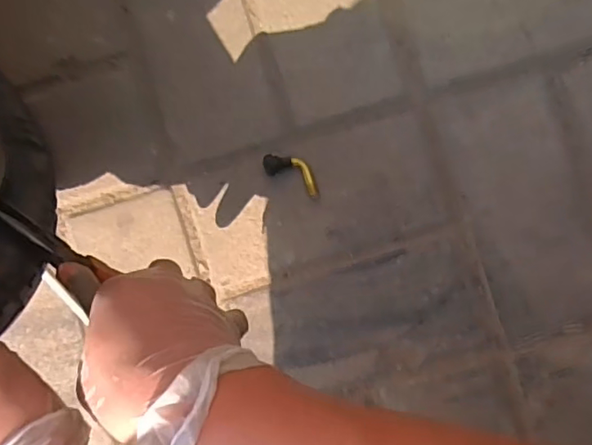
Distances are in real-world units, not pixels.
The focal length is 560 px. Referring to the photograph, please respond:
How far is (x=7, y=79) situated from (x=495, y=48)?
37.5 centimetres

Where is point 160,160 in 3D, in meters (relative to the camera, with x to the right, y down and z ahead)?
(-0.106, -0.048, 0.441)

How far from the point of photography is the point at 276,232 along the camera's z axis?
0.436 metres

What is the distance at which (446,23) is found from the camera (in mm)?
425

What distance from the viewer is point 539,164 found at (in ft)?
1.377

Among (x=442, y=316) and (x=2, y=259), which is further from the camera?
(x=442, y=316)

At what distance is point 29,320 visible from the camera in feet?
1.455

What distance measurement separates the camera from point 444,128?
0.426 m

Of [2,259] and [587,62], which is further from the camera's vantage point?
[587,62]

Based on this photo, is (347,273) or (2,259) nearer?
(2,259)

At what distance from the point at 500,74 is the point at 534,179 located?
8.3 cm

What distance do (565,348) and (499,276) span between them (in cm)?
7.2

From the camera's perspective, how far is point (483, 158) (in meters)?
0.424

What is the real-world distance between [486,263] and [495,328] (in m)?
0.049

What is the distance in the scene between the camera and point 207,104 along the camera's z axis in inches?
17.34

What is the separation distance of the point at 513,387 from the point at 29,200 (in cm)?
36.8

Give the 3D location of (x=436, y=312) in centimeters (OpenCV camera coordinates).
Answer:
(10.7, 6.9, 42.9)

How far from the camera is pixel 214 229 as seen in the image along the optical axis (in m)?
0.438

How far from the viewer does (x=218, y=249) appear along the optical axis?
0.439 metres

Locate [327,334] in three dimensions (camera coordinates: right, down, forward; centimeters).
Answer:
(2.4, 8.5, 43.0)

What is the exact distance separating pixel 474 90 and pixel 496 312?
0.168m
